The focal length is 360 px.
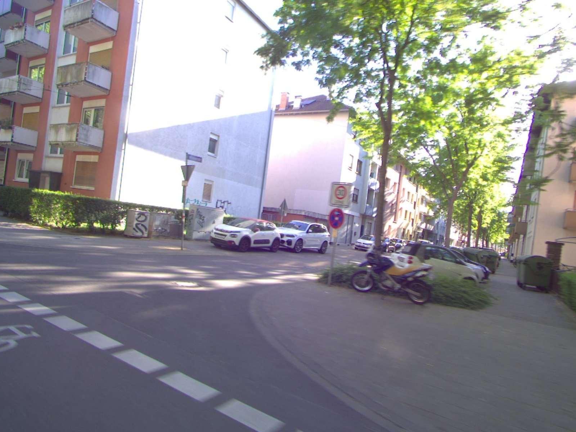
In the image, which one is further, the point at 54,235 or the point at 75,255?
the point at 54,235

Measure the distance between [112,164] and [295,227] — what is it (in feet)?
34.7

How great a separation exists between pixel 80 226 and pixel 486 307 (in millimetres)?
13721

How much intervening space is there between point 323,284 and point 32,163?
19759mm

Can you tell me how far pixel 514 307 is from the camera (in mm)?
9808

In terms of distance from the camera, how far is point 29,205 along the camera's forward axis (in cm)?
1475

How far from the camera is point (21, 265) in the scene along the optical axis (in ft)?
23.4

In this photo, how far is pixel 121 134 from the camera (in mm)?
17015

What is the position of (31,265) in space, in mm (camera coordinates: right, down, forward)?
(-5187, 974, 7226)

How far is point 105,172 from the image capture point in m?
17.2

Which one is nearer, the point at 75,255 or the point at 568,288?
the point at 75,255

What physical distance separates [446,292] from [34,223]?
15738mm

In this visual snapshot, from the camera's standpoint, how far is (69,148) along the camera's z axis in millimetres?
17471

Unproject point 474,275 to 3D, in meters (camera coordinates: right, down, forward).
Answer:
(6.53, 2.00, 12.29)

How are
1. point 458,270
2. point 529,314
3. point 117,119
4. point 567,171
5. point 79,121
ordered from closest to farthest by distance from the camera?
point 529,314 < point 458,270 < point 117,119 < point 79,121 < point 567,171

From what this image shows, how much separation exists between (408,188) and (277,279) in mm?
47005

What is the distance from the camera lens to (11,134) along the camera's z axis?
65.4 ft

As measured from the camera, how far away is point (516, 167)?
9.02 metres

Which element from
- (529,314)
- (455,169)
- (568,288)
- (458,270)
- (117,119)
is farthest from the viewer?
(455,169)

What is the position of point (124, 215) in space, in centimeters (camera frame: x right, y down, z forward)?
(-663, -1, 1449)

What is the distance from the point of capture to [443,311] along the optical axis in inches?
316

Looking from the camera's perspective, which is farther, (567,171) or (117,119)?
(567,171)

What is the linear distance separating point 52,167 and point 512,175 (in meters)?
22.1
